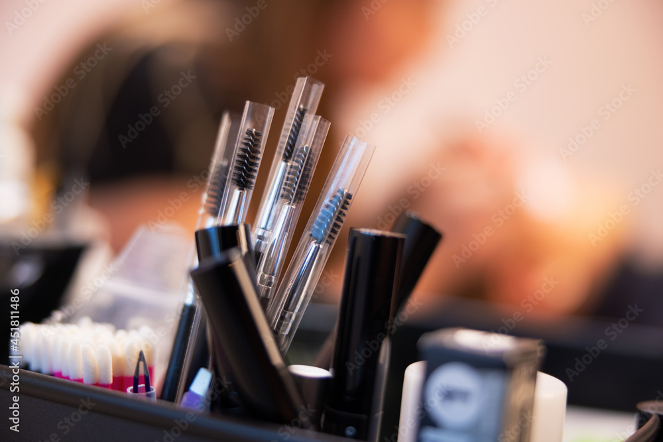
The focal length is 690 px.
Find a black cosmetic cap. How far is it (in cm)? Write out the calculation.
Position in the image: (246, 338)
Edge pixels: (212, 258), (282, 423)
Size in the image = sqrt((282 - 212)^2 + (423 - 258)^2) = 179 px
True size: about 5.8 cm
Distance from the camera = focal length * true size / size in the image = 690 * 5.8 / 179 = 22.4 cm
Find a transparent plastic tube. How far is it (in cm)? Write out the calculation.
Position in the image: (189, 293)
Edge pixels: (171, 400), (229, 114)
Size in the image = sqrt((229 - 171)^2 + (400 - 114)^2) = 292 px
True size: about 12.1 cm
Distance from the camera = focal length * true size / size in the image = 690 * 12.1 / 292 = 28.6 cm
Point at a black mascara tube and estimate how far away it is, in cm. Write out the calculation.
Position in the image: (204, 336)
Edge pixels: (212, 407), (225, 225)
Size in the image = sqrt((225 - 212)^2 + (407 - 225)^2) = 182 px
True size: about 6.6 cm
Distance from the camera = focal length * true size / size in the image = 690 * 6.6 / 182 = 25.0 cm
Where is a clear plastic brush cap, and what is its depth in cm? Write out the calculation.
Position in the image: (317, 240)
Edge pixels: (277, 342), (361, 141)
Size in the image = sqrt((361 - 277)^2 + (342 - 141)^2) = 218 px
True size: about 8.7 cm
Distance from the camera = focal length * true size / size in the image = 690 * 8.7 / 218 = 27.5 cm
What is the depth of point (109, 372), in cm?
26.9
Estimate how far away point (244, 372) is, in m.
0.227
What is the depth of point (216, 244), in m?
0.249
